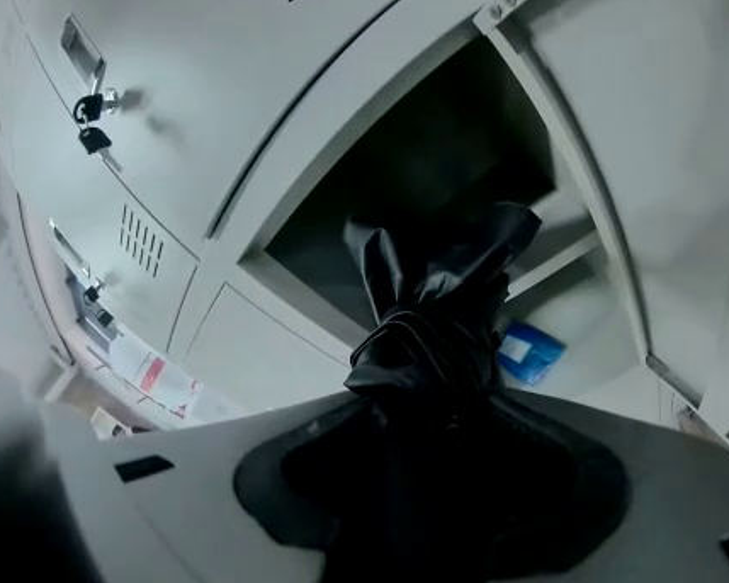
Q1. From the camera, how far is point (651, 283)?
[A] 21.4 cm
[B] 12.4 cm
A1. [B] 12.4 cm

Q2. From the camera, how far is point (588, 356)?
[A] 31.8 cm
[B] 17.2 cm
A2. [A] 31.8 cm

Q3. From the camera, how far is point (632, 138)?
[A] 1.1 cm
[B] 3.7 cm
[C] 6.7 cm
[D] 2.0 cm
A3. [C] 6.7 cm

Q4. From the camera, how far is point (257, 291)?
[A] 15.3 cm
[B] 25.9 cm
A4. [B] 25.9 cm

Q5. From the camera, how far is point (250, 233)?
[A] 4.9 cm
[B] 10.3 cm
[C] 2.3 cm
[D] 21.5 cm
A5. [D] 21.5 cm

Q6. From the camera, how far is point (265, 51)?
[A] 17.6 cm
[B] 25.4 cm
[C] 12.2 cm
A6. [C] 12.2 cm

